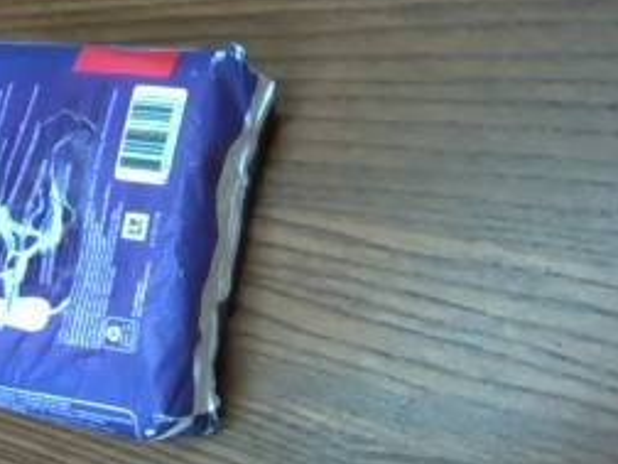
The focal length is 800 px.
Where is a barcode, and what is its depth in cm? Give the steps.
Position in the image: (153, 126)
Endpoints: (140, 182), (161, 86)
Span in the image = sqrt((161 - 140)**2 + (182 - 86)**2) = 98 px
True span ~ 3.3 cm
Depth = focal length * true span / span in the image = 800 * 3.3 / 98 = 26.9 cm
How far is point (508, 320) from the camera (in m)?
0.265
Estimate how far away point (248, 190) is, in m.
0.307
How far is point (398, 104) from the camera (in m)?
0.293
